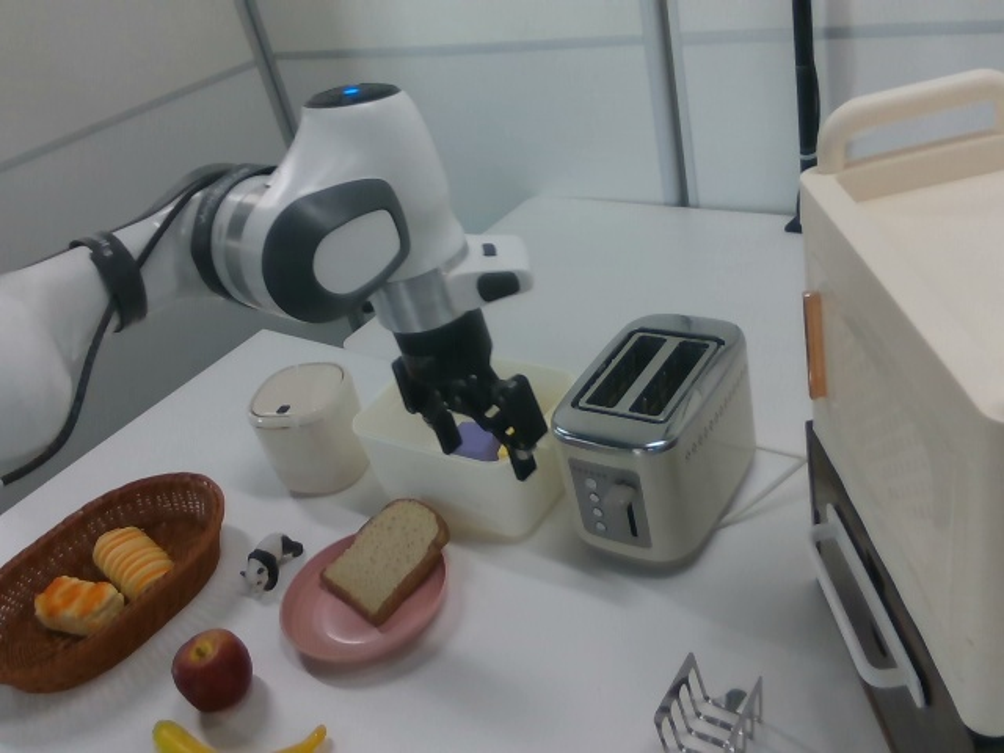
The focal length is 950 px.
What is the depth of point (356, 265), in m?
0.643
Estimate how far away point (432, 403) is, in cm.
83.1
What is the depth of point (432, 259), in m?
0.708
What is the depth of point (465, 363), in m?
0.764
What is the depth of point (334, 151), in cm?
64.3
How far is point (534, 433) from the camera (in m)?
0.788
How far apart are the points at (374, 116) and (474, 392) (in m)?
0.244
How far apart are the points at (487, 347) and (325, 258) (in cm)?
19.3
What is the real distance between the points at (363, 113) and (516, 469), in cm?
32.8
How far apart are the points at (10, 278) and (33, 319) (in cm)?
5.7
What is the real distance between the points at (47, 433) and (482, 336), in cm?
34.5
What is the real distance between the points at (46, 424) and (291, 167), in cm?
23.3
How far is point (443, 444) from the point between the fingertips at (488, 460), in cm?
4.7
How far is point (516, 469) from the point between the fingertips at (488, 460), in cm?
5.1
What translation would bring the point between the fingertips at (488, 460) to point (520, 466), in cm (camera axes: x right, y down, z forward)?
2.8, 0.2, -4.3
